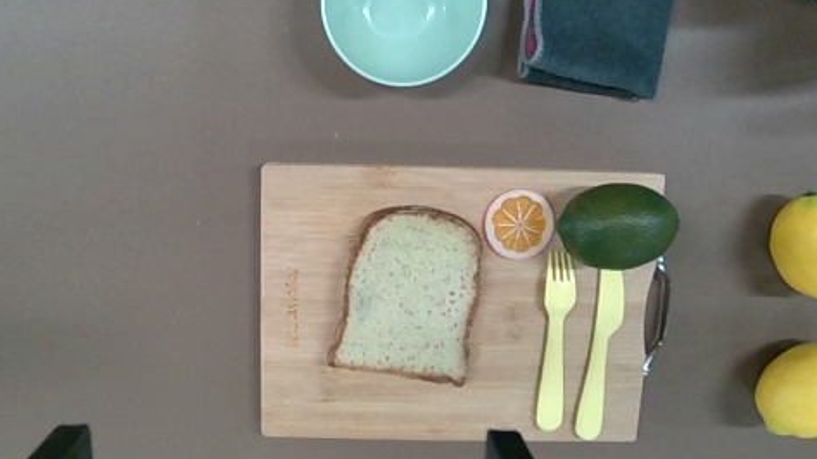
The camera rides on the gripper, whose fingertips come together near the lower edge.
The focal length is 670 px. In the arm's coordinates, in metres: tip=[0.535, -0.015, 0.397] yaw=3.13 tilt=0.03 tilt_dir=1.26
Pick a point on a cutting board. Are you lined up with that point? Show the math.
Cutting board: at (318, 207)
Going straight down, the gripper lands at: (325, 209)
Error right in the picture ≈ -0.005 m
Error up in the picture ≈ 0.001 m
Picture right, in the arm's axes = (cos(yaw), sin(yaw)) = (cos(3.13), sin(3.13)) = (-1.000, 0.012)
Picture up, in the arm's axes = (-sin(yaw), cos(yaw)) = (-0.012, -1.000)
Move = error right · picture right + error up · picture up = -0.005 · (-1.000, 0.012) + 0.001 · (-0.012, -1.000) = (0.005, -0.001) m
Goal = tip + move = (0.535, -0.015) + (0.005, -0.001) = (0.540, -0.016) m
Length of the move = √(0.005² + (-0.001)²) = 0.005 m
Lined up (within 0.02 m)? 0.005 < 0.02, so yes
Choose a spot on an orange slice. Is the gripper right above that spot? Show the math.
Orange slice: at (520, 216)
Going straight down, the gripper lands at: (325, 209)
Error right in the picture ≈ 0.158 m
Error up in the picture ≈ -0.008 m
Picture right, in the arm's axes = (cos(yaw), sin(yaw)) = (cos(3.13), sin(3.13)) = (-1.000, 0.012)
Picture up, in the arm's axes = (-sin(yaw), cos(yaw)) = (-0.012, -1.000)
Move = error right · picture right + error up · picture up = 0.158 · (-1.000, 0.012) + (-0.008) · (-0.012, -1.000) = (-0.158, 0.010) m
Goal = tip + move = (0.535, -0.015) + (-0.158, 0.010) = (0.377, -0.005) m
Length of the move = √((-0.158)² + 0.010²) = 0.158 m
Lined up (within 0.02 m)? 0.158 ≥ 0.02, so no
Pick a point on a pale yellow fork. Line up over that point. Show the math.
Pale yellow fork: at (560, 295)
Going straight down, the gripper lands at: (325, 209)
Error right in the picture ≈ 0.192 m
Error up in the picture ≈ -0.074 m
Picture right, in the arm's axes = (cos(yaw), sin(yaw)) = (cos(3.13), sin(3.13)) = (-1.000, 0.012)
Picture up, in the arm's axes = (-sin(yaw), cos(yaw)) = (-0.012, -1.000)
Move = error right · picture right + error up · picture up = 0.192 · (-1.000, 0.012) + (-0.074) · (-0.012, -1.000) = (-0.191, 0.076) m
Goal = tip + move = (0.535, -0.015) + (-0.191, 0.076) = (0.344, 0.061) m
Length of the move = √((-0.191)² + 0.076²) = 0.206 m
Lined up before moving (within 0.02 m)? 0.206 ≥ 0.02, so no
